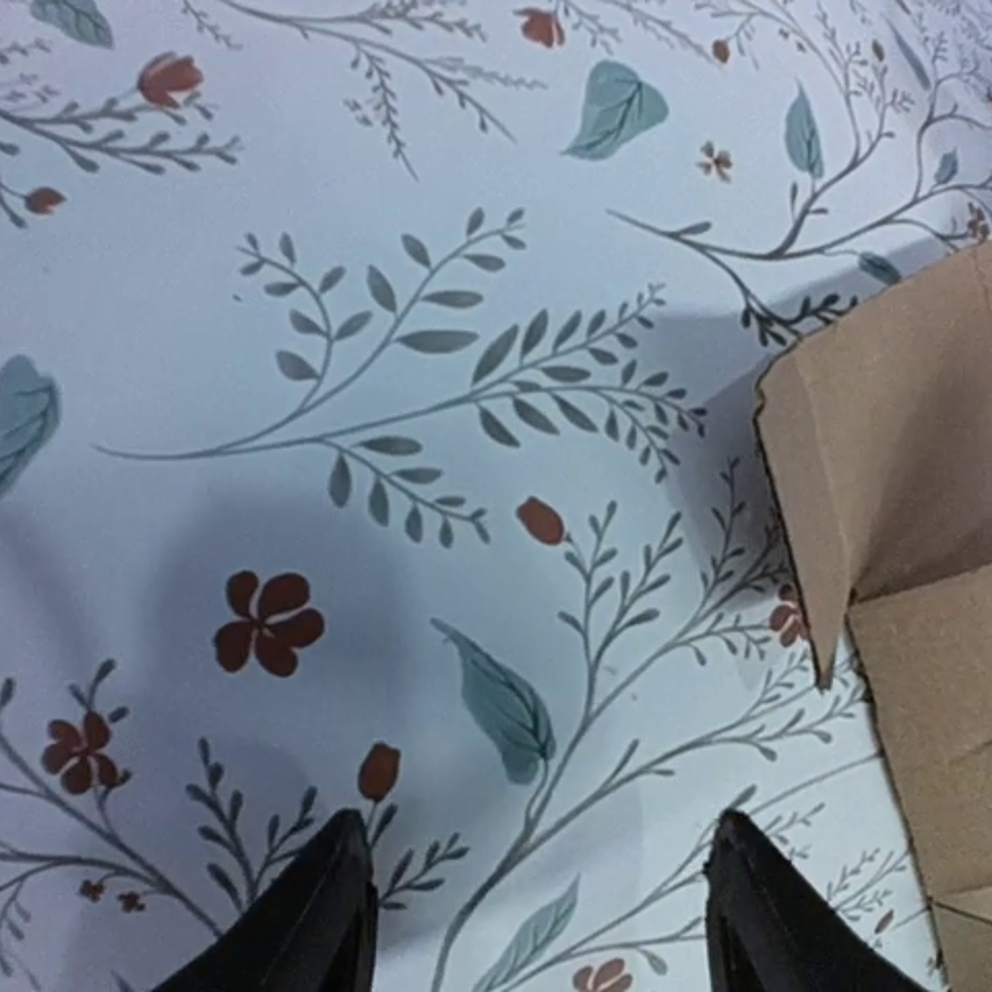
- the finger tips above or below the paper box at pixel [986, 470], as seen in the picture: Below
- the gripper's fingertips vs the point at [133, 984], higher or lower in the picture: Higher
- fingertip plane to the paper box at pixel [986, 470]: 0.103 metres
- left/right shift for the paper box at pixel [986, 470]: 0.132 metres right
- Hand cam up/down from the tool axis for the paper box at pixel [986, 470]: Up
